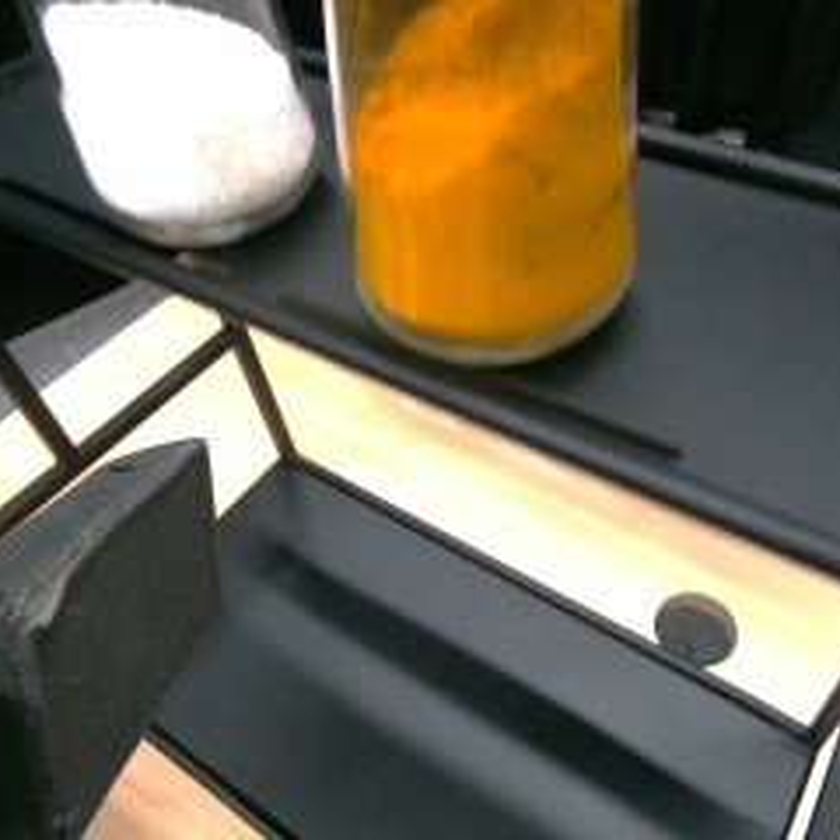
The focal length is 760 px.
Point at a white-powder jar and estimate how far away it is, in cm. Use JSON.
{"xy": [180, 113], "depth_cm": 18.4}
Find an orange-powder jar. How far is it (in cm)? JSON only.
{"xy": [488, 166], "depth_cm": 13.9}
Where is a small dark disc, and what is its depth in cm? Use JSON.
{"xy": [694, 628], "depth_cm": 43.9}
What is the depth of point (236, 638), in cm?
43.9
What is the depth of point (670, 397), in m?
0.165
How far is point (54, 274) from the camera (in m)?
1.304
